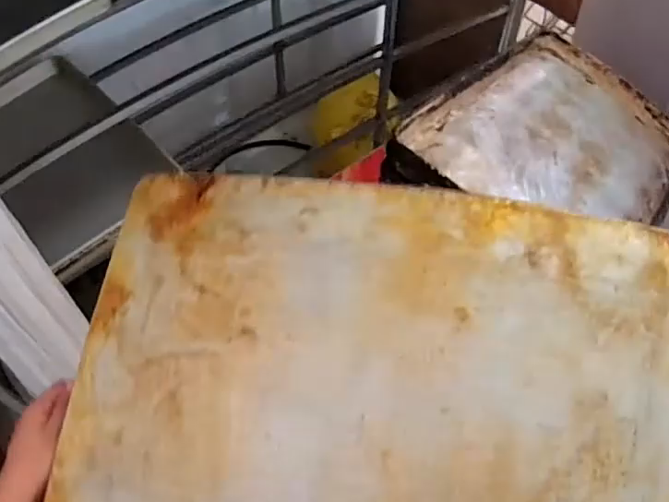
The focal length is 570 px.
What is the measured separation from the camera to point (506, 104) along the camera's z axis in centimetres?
101.4

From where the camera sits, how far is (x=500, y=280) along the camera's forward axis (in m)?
0.470

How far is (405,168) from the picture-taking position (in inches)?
32.69

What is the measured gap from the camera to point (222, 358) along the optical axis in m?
0.468

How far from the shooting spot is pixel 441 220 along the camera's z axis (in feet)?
1.636

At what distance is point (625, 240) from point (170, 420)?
17.18 inches

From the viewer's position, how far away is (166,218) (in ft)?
1.757

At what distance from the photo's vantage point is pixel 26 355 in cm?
79.0

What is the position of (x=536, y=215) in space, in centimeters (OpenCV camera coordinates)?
(18.4, -3.6, 49.7)

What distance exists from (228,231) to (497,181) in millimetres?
500

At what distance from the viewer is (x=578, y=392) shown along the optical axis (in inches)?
16.52

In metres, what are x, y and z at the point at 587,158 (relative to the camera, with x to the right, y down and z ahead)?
(0.462, -0.179, 0.957)

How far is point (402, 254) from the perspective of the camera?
0.488 metres

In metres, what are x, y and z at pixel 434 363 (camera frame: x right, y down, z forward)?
(0.081, 0.087, 0.445)
